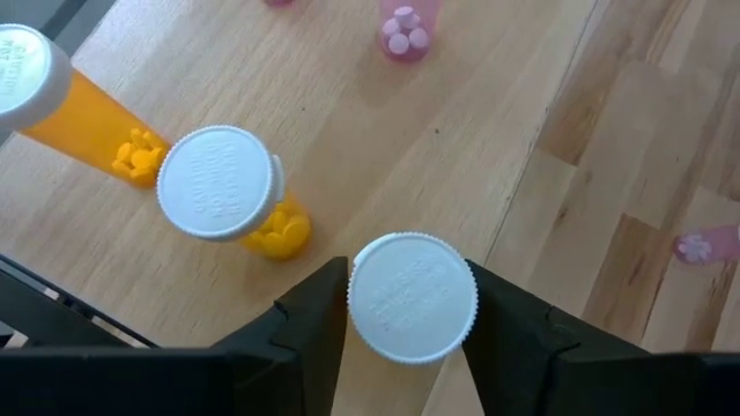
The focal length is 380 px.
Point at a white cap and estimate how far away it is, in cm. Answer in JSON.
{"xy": [412, 294], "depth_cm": 7.5}
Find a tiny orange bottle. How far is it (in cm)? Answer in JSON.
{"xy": [58, 109], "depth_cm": 9.7}
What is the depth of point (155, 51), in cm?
16.5
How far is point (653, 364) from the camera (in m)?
0.041
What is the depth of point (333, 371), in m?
0.082
